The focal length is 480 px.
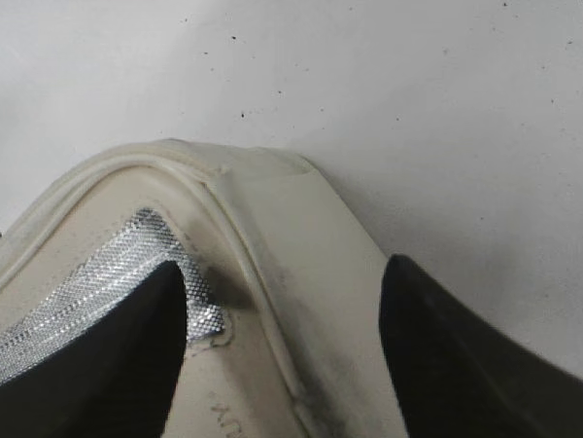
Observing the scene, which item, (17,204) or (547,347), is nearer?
(547,347)

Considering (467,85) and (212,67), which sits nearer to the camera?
(467,85)

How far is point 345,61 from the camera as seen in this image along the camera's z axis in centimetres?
23.2

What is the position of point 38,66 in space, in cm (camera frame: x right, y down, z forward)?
(-16.1, -9.7, 30.2)

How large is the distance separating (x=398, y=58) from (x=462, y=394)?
182mm

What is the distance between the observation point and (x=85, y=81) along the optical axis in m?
0.290

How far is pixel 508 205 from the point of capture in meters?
0.214

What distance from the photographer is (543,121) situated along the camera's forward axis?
0.205 meters

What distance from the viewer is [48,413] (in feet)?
0.205

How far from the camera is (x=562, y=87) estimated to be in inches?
7.92

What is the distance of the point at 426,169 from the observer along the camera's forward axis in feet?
0.738

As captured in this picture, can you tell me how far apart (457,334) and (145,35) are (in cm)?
25.1

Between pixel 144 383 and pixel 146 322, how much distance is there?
11mm

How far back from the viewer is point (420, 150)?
0.738 ft

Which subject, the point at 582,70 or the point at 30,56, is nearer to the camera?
the point at 582,70

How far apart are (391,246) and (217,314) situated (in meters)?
0.123

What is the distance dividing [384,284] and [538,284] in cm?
13.1

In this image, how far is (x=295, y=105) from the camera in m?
0.244

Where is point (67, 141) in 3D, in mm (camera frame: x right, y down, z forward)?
(-141, -49, 300)

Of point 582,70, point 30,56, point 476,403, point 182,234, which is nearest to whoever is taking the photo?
point 476,403

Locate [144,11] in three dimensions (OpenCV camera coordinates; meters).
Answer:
(-0.084, -0.119, 0.269)

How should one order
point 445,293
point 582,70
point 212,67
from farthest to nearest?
point 212,67
point 582,70
point 445,293

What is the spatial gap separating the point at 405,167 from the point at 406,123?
21mm
